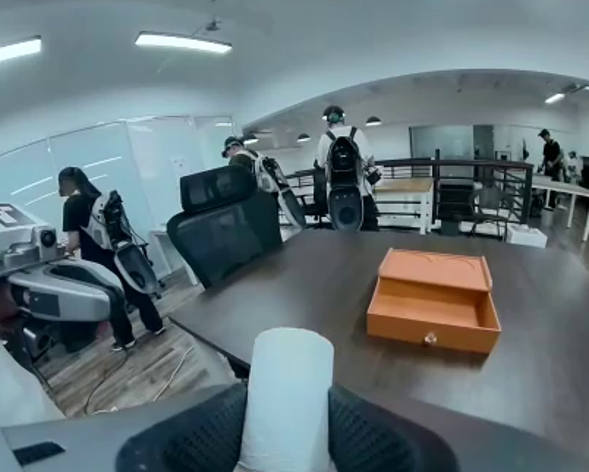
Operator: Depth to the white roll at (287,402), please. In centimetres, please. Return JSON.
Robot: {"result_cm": 8.8}
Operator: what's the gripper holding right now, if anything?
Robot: a white roll
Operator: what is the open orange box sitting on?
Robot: the dark table
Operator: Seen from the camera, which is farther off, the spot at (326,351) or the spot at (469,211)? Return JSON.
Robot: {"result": "spot at (469,211)"}
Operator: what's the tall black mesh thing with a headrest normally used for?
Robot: sitting on
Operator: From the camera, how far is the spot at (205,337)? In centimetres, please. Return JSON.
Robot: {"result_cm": 47.4}
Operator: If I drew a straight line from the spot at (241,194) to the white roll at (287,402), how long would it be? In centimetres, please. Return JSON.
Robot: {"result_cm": 100.4}
